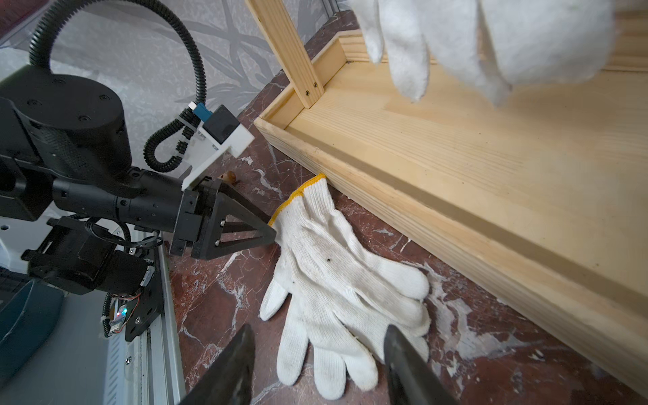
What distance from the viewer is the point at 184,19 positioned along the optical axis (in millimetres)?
539

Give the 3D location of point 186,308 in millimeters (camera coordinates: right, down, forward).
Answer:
(-191, 144, 336)

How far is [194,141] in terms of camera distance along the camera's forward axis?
221 millimetres

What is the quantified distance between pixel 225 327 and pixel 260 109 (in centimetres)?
46.7

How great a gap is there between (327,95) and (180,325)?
1.408 ft

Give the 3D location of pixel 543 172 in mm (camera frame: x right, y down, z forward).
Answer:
(193, -25, 194)

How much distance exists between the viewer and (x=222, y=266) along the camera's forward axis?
343 mm

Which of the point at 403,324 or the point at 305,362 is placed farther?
the point at 305,362

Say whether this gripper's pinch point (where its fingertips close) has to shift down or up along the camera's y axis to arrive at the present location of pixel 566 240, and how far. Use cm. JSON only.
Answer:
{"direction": "up", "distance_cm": 2.6}

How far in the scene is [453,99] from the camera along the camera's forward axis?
280 millimetres

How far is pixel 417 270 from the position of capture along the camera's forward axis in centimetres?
20.3

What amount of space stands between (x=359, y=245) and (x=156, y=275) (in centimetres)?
37.9

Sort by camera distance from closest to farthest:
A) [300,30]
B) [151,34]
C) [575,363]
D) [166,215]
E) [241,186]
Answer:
1. [575,363]
2. [166,215]
3. [241,186]
4. [151,34]
5. [300,30]

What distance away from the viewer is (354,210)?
0.277 m

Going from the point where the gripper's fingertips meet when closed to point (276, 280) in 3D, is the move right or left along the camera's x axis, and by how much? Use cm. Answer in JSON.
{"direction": "left", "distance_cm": 4.8}

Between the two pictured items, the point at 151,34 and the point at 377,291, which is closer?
the point at 377,291

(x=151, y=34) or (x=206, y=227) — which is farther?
(x=151, y=34)

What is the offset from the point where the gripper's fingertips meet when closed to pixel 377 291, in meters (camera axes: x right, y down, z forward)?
(0.053, 0.021, 0.105)

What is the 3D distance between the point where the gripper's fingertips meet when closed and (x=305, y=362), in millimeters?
149

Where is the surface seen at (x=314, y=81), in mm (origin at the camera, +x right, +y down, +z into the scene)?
(-4, -212, 424)

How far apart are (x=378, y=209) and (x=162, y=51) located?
0.632 m

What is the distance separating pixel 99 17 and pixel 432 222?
2.354 feet

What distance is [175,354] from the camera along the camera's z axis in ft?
0.985

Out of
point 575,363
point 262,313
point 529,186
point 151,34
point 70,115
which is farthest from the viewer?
point 151,34

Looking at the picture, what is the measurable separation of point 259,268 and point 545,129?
33.5cm

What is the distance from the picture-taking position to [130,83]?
1.757 feet

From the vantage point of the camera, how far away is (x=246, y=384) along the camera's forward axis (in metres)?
0.085
